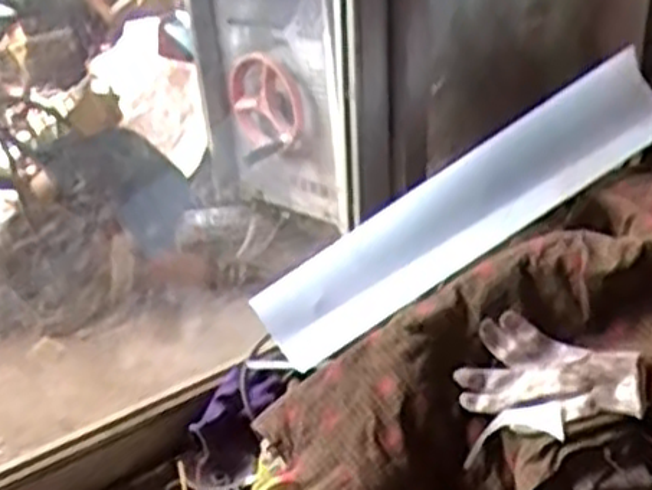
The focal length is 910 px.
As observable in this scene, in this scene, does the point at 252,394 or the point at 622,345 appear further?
the point at 252,394

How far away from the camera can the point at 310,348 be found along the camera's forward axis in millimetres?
1119

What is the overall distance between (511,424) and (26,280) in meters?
0.60

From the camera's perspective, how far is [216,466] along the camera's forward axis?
4.022ft

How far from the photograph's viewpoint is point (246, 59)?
1565 millimetres

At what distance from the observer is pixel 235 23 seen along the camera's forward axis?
1.55 meters

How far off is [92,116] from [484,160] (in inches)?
38.00

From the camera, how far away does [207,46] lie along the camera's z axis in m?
1.56

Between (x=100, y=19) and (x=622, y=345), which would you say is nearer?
(x=622, y=345)

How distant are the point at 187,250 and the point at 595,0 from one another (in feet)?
3.08

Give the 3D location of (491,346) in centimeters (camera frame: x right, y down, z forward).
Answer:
(18.8, 11.5, 104.2)

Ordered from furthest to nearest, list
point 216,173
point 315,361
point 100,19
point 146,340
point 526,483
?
1. point 100,19
2. point 216,173
3. point 146,340
4. point 315,361
5. point 526,483

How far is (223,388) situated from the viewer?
1.25m

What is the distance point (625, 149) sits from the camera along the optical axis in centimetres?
116.9

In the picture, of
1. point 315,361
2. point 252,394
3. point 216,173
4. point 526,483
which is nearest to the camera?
point 526,483

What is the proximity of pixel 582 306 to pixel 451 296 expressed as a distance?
0.480ft

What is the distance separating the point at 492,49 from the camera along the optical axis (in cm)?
143.3

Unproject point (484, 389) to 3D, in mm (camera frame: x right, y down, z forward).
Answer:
(178, 163, 1034)

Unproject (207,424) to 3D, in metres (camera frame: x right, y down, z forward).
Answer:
(-0.161, 0.244, 1.237)

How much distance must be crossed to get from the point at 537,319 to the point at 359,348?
20.5 cm

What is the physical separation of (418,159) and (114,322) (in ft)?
1.84

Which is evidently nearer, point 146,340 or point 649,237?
point 649,237

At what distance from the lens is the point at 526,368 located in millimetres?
1041
